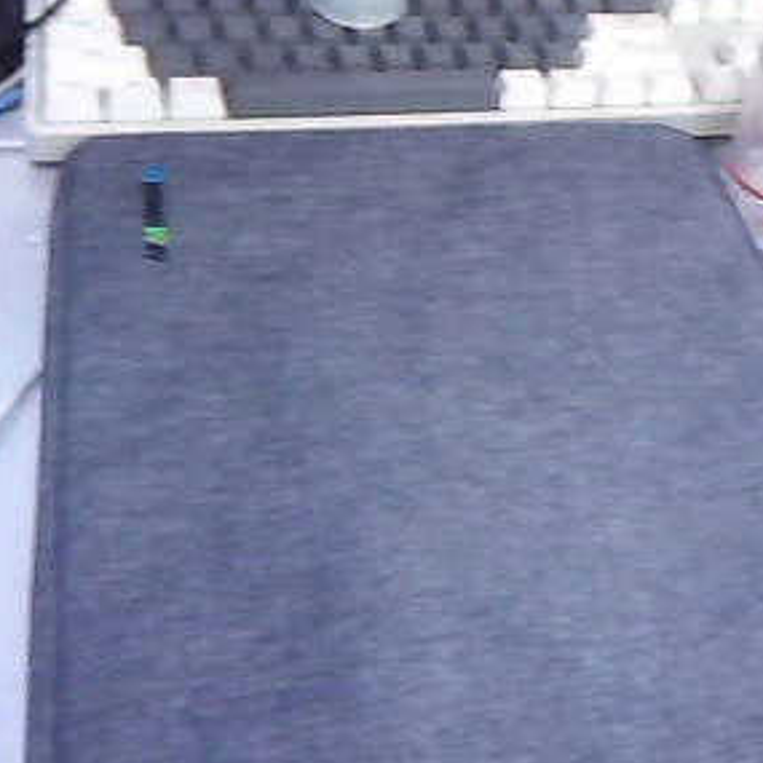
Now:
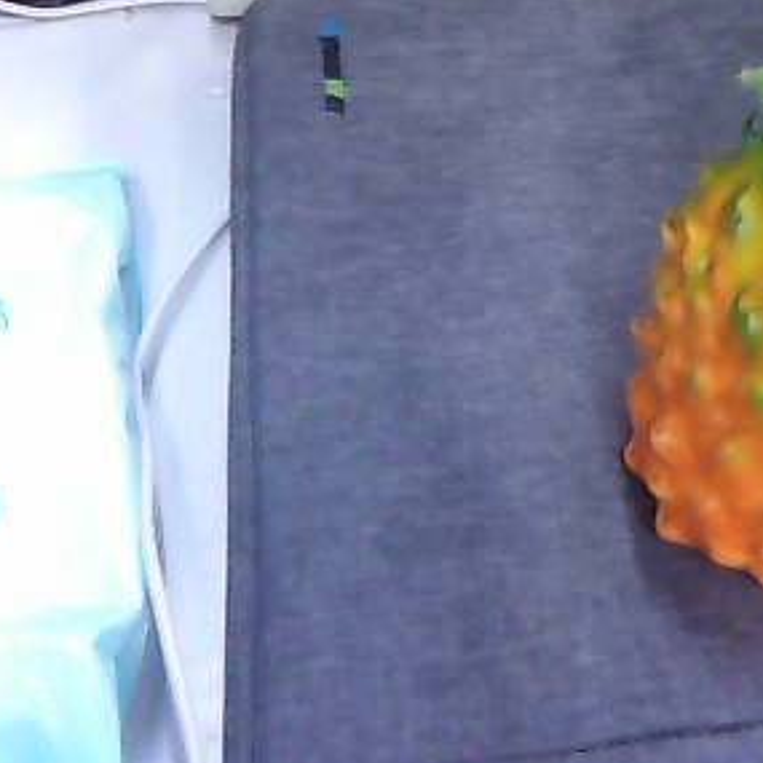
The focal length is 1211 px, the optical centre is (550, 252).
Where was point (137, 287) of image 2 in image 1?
out of view
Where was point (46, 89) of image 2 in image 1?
out of view
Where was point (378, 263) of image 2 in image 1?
[196, 414]
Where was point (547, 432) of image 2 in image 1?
[366, 583]
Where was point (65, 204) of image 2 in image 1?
out of view
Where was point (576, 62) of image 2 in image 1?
[402, 205]
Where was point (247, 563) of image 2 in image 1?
[45, 741]
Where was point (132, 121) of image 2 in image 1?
out of view
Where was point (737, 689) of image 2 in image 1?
out of view
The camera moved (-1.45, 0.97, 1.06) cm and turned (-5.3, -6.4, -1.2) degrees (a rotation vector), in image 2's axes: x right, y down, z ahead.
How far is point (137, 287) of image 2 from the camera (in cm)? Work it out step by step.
Same point in image 1: out of view, so can't triangulate
Estimated depth ≈ 39.3 cm
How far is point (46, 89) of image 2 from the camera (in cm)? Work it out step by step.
Same point in image 1: out of view, so can't triangulate
Estimated depth ≈ 47.2 cm
